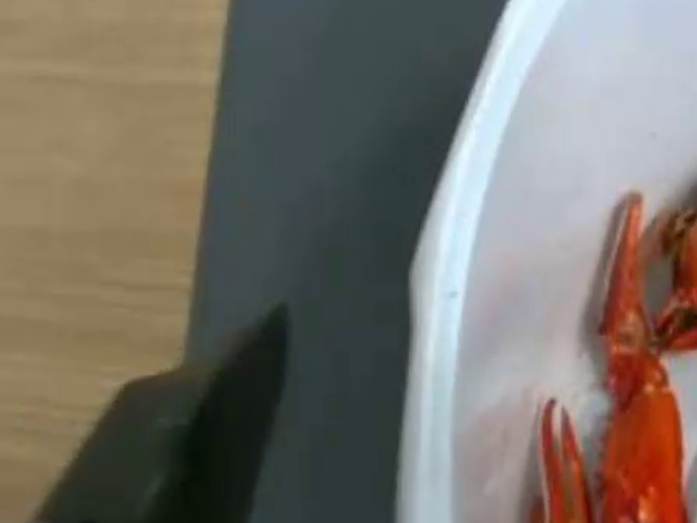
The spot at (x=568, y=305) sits 182 millimetres from the camera.
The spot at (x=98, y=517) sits 88 millimetres from the camera.
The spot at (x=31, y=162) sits 260 millimetres from the camera.
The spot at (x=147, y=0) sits 281 millimetres from the camera.
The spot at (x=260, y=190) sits 244 millimetres from the camera.
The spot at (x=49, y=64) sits 275 millimetres from the camera.
